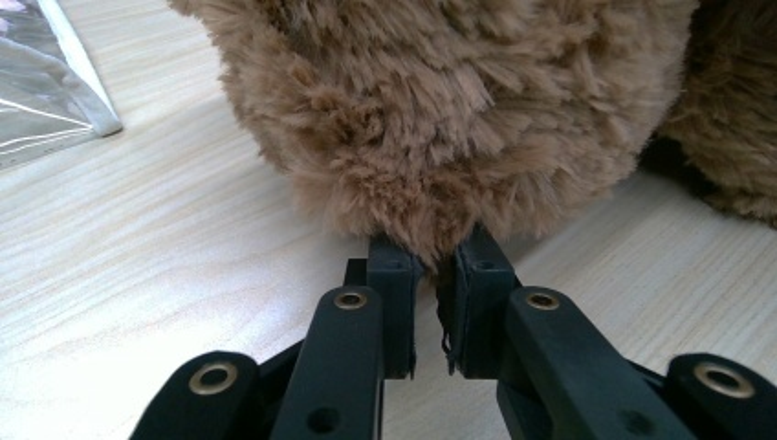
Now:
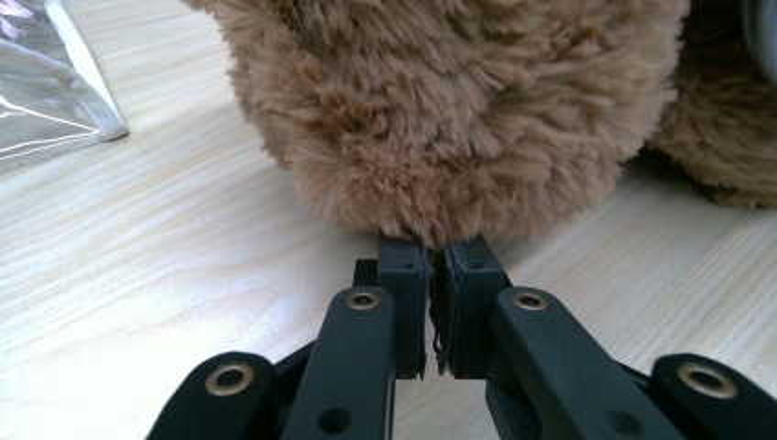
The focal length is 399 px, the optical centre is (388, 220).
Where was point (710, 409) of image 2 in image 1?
on the gripper
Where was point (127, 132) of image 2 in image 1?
[121, 128]
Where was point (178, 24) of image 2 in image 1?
[172, 17]
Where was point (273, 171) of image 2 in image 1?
[270, 166]
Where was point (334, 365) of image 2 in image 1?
on the gripper
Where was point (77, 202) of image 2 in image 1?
[72, 199]
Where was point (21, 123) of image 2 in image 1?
[13, 119]
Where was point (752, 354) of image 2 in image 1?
[755, 349]
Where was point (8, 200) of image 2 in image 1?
[1, 197]
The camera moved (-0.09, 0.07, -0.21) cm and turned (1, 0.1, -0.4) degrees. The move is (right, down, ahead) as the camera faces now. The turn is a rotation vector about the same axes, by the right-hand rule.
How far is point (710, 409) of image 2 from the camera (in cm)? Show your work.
In image 1: it moves with the camera, so can't triangulate
Depth ≈ 4.9 cm
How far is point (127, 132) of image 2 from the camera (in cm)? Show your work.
In image 1: (121, 128)
Lens distortion: small
Corrected for the turn = (121, 128) rotated by (-1, -0.1, 0.4) degrees = (122, 133)
Disparity in x = 122 − 127 = -5 px, too small to triangulate
Depth ≈ 19.0 cm
